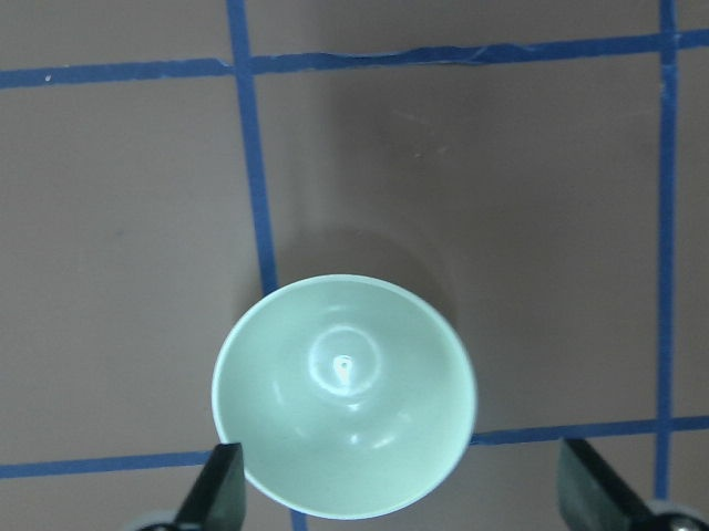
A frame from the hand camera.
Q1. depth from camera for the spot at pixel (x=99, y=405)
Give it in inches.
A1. 12.5

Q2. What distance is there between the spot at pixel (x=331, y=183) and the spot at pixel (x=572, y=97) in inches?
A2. 5.4

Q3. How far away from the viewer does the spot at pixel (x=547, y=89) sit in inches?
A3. 10.9

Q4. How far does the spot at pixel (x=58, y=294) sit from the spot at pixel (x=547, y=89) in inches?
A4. 11.9

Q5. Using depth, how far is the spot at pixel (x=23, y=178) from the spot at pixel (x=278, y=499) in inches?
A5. 9.0

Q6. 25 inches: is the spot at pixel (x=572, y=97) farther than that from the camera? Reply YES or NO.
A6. NO

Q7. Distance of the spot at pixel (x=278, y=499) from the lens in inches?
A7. 10.8

